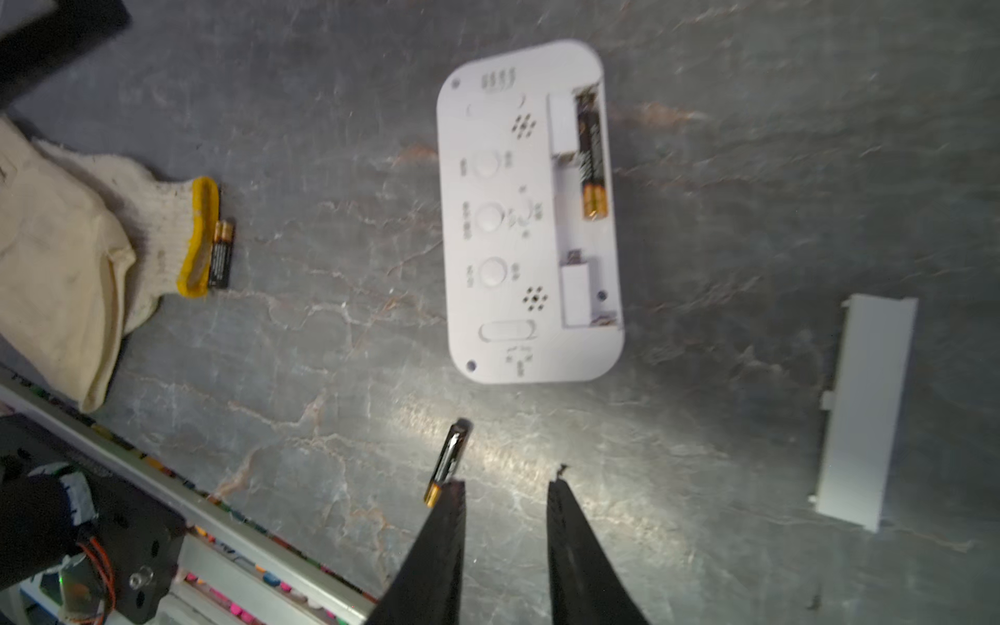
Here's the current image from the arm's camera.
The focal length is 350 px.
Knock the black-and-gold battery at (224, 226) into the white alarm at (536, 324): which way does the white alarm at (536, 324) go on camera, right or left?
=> right
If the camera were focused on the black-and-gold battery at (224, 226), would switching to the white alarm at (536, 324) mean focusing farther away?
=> no
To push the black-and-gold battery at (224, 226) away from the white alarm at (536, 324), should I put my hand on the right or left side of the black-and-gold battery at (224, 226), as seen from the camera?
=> right
